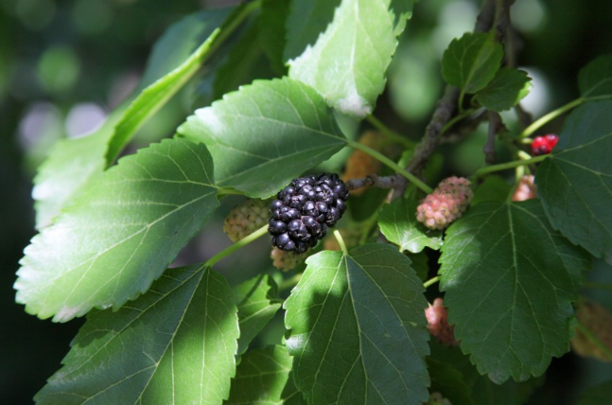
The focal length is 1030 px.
Estimate how far from the lens the pink unripe mulberry at (445, 202) is. [inches]
about 9.3 inches

Give the depth of the ripe black mulberry at (306, 211) relative to the camera. [inches]
about 9.0 inches

Is the point at (113, 200) in excess of 20 inches from the lens?
no

I'd like the distance from the camera to the leaf stem at (391, 165). [inches]
about 9.7 inches

In this photo, does the point at (608, 153) lie less than 4.1 inches from the point the shot was taken from?
no

Is the point at (556, 158) at less than 5 inches from the camera?
no

